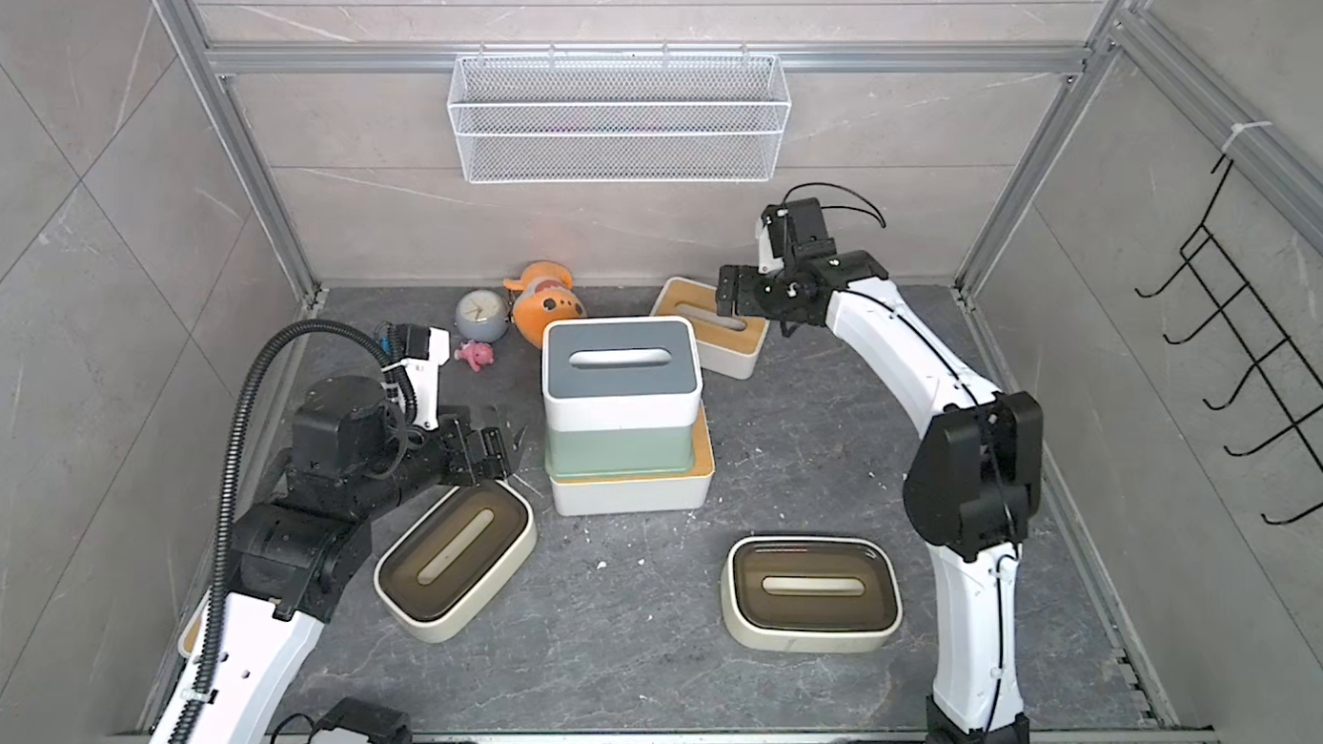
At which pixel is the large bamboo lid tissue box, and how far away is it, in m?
(637, 492), 0.913 m
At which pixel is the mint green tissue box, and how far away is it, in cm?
(574, 452), 86.0 cm
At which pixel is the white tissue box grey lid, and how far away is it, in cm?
(624, 370), 79.9 cm
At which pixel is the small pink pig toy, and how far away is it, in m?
(478, 355), 1.101 m
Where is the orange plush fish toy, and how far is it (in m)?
(543, 294), 1.082 m
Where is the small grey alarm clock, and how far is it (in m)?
(481, 314), 1.133 m
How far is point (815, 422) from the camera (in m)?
1.049
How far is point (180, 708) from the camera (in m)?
0.423
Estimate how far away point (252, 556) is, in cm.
46.8
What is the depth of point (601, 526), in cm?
94.8
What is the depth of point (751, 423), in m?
1.049
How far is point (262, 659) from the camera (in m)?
0.435
